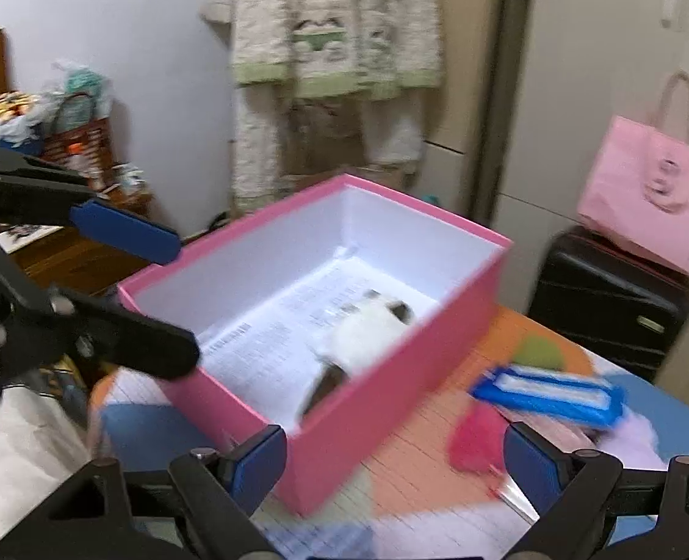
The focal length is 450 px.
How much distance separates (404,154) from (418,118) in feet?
0.392

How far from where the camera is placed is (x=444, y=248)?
0.462 m

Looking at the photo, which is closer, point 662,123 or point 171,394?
point 171,394

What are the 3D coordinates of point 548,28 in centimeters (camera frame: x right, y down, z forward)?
(44.5, -59.8, 86.3)

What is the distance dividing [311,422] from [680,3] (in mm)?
1051

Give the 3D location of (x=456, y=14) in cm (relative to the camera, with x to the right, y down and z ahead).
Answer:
(28.6, -74.8, 108.8)

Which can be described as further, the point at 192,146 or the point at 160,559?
the point at 192,146

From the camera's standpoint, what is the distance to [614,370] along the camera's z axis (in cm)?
42.2

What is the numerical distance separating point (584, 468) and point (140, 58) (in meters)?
1.580

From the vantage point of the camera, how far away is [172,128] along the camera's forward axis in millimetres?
1465

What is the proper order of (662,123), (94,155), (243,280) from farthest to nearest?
1. (94,155)
2. (662,123)
3. (243,280)

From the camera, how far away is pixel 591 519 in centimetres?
6.3

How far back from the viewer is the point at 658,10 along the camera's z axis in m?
0.674

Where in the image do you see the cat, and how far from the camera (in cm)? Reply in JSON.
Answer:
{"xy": [362, 333], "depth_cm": 37.3}

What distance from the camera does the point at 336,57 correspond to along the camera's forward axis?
975mm

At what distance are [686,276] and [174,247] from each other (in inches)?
40.26

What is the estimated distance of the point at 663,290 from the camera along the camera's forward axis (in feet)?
2.538

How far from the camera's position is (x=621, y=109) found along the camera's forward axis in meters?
0.836
